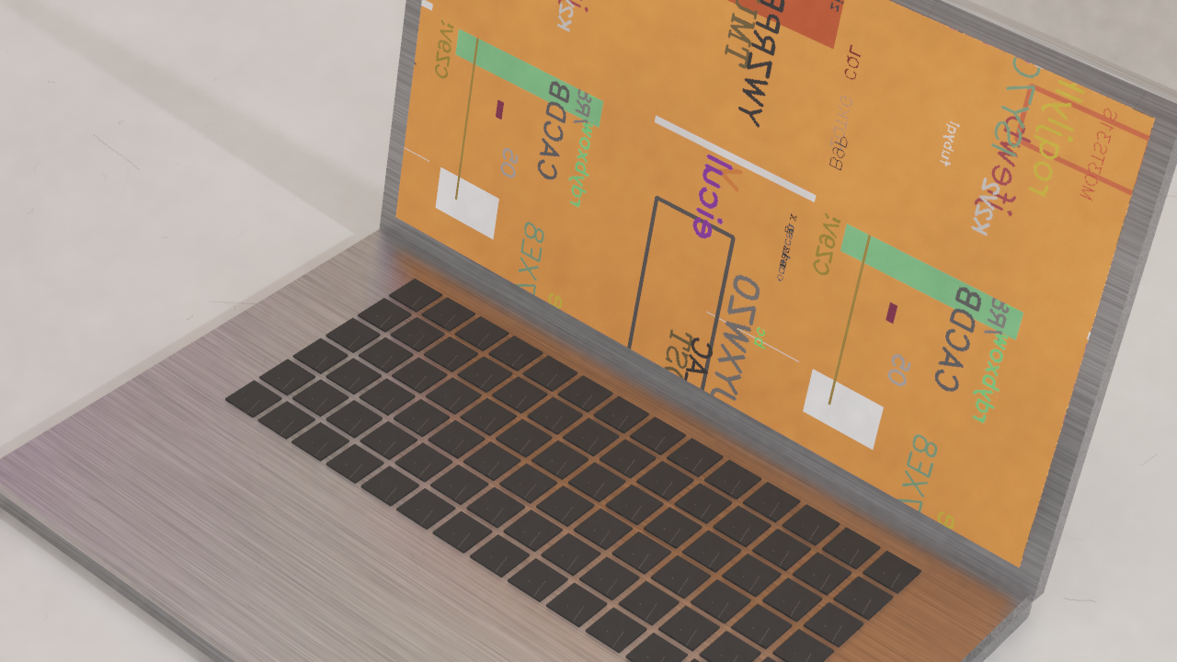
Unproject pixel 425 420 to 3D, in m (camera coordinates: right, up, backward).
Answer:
(-0.065, -0.036, -0.972)

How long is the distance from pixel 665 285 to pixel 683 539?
0.111m

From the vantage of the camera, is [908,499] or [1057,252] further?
[908,499]

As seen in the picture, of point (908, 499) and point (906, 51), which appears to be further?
point (908, 499)

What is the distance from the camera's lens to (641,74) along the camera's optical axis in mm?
949

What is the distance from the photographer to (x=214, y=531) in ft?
3.007

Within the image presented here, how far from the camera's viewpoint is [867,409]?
93.3 cm

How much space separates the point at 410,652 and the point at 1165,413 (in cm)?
34.9

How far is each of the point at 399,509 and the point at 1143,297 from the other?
14.34 inches

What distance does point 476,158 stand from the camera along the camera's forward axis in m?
1.023

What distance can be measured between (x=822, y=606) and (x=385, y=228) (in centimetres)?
28.7

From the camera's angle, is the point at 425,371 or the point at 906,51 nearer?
the point at 906,51

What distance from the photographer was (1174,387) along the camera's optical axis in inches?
40.69

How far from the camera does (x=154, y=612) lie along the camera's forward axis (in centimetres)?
89.1

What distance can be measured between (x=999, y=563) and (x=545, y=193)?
0.793ft

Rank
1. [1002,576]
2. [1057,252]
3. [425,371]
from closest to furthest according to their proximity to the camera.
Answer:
[1057,252] < [1002,576] < [425,371]

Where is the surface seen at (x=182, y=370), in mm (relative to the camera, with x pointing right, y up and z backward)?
(-166, -16, -990)

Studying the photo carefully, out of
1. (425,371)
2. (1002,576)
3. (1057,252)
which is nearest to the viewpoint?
(1057,252)

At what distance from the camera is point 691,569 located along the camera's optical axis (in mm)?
912

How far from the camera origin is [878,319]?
0.915 m

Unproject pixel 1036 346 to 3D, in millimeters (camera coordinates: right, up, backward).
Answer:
(161, -5, -873)

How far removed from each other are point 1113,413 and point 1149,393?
2.3 cm

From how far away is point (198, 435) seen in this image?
0.959 m
